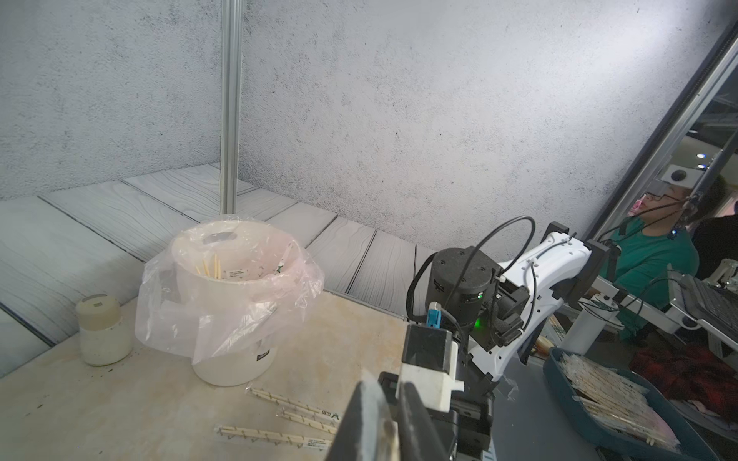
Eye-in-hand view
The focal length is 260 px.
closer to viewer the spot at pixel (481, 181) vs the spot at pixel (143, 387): the spot at pixel (143, 387)
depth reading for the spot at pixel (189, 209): 67.6cm
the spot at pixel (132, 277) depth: 56.8cm
